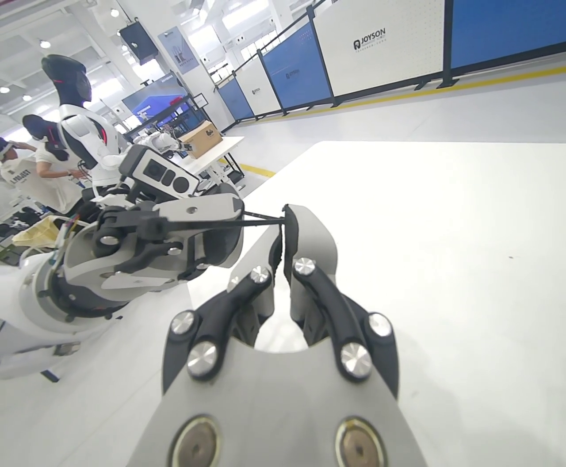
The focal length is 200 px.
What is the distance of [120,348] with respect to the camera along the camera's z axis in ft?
4.640

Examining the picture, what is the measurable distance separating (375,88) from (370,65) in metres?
0.253

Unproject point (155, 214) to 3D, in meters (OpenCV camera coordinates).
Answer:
(-0.089, -0.003, 0.123)

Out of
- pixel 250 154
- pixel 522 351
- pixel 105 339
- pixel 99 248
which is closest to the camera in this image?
pixel 99 248

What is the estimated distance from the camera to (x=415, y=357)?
7.87 inches

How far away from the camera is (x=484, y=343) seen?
0.185m

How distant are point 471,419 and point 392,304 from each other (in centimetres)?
10.3

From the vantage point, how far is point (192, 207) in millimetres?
128

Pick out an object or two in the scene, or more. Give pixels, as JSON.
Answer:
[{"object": "zip tie", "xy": [260, 222]}]

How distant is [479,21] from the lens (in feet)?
4.972

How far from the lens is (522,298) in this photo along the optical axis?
194mm

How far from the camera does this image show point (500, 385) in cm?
16.4

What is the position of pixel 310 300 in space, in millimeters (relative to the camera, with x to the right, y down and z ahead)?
(6, 34, 82)

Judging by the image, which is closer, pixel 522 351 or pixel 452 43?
pixel 522 351

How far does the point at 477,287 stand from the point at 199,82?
540.1 centimetres

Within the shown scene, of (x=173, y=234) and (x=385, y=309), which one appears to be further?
(x=385, y=309)

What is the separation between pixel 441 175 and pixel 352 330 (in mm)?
381

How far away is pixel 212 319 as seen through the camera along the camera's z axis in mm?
67
